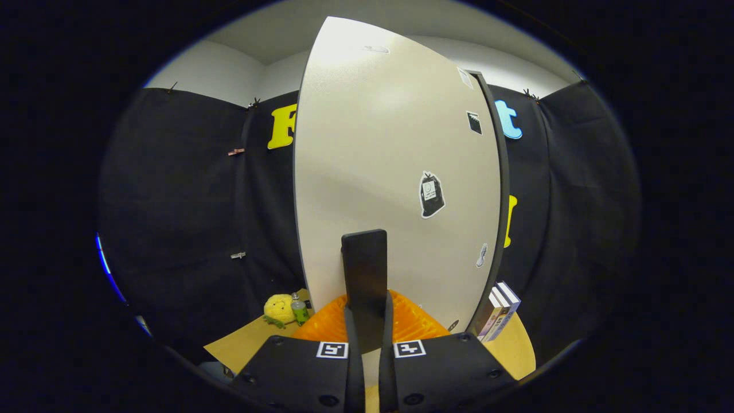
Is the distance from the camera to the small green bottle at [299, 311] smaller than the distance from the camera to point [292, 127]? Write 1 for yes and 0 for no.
1

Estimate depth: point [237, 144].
904 mm.

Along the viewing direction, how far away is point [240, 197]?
907 mm.

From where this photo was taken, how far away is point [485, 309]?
468 mm.

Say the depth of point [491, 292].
494 mm.

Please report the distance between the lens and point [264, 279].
922 mm.

